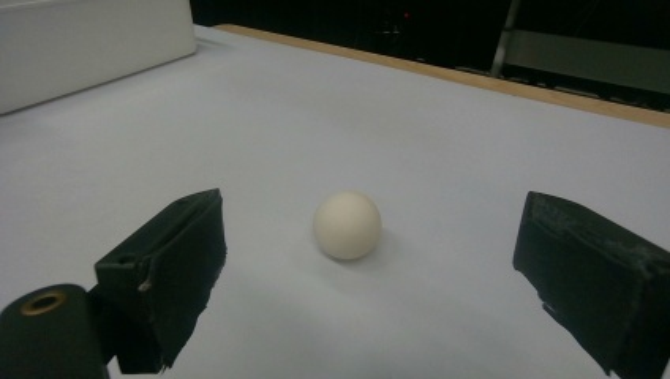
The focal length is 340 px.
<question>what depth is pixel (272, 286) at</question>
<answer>19.2 centimetres</answer>
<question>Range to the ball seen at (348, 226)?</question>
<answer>18.3 centimetres</answer>
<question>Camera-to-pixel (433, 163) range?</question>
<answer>28.5 centimetres</answer>
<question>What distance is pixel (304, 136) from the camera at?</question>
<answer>31.8 centimetres</answer>
